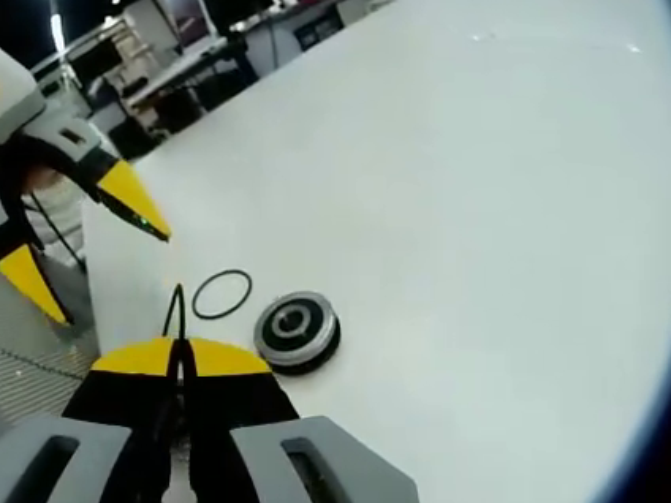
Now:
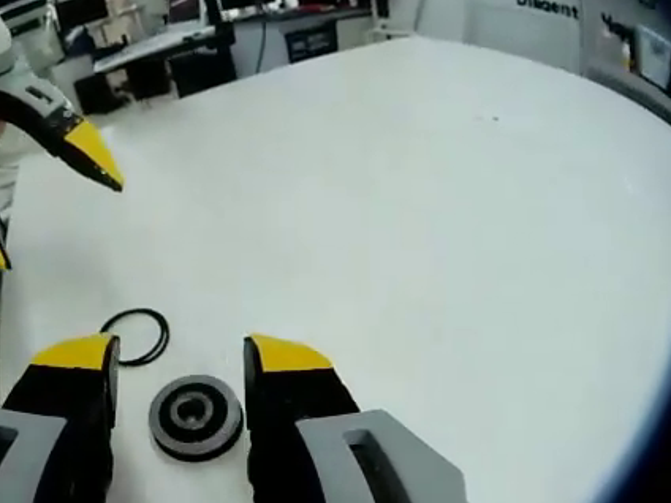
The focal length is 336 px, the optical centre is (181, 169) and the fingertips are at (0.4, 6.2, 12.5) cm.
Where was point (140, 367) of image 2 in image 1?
[230, 315]
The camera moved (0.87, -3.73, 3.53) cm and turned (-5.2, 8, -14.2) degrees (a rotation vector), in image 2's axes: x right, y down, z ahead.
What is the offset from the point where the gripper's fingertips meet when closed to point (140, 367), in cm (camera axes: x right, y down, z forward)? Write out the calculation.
Match in image 1: (230, 315)
Lens distortion: too large to triangulate
Depth by eye ≈ 16.5 cm
Right of the camera ≈ -2.3 cm
Down from the camera ≈ 11.2 cm
Offset = (right, down, depth) − fingertips = (-2.3, 11.2, 16.5) − (0.4, 6.2, 12.5) = (-2.7, 5.0, 4.0) cm
Between the fingers? no
